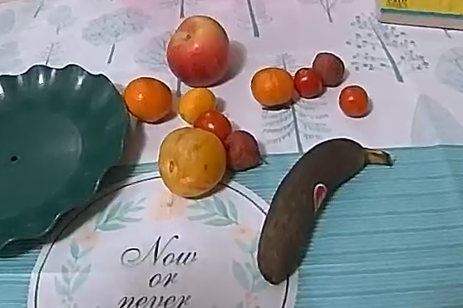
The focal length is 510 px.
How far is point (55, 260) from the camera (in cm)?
40.5
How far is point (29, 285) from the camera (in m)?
0.40
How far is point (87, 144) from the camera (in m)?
0.47
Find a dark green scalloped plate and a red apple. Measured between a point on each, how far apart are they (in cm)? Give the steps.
Dark green scalloped plate: at (22, 150), depth: about 48.9 cm
Red apple: at (198, 49), depth: about 46.4 cm
Difference across the image: about 19.5 cm
Depth difference = 48.9 - 46.4 = 2.5 cm
Distance = sqrt(difference across the image^2 + depth difference^2) = sqrt(19.5^2 + 2.5^2) = 19.7 cm
